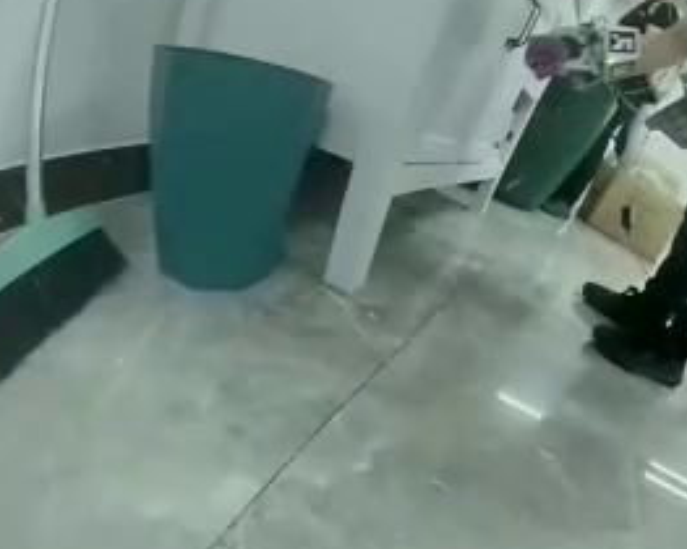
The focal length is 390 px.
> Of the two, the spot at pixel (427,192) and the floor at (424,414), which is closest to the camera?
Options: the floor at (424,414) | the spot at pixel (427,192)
the floor at (424,414)
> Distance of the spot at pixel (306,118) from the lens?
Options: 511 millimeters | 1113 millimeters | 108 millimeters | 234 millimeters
511 millimeters
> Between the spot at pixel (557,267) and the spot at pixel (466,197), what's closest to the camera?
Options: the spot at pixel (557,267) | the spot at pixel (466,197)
the spot at pixel (557,267)
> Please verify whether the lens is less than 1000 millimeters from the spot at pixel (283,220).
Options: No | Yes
Yes
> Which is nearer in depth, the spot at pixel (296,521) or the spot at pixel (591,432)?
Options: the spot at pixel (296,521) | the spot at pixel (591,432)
the spot at pixel (296,521)
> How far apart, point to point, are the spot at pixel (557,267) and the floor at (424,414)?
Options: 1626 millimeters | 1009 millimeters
1009 millimeters
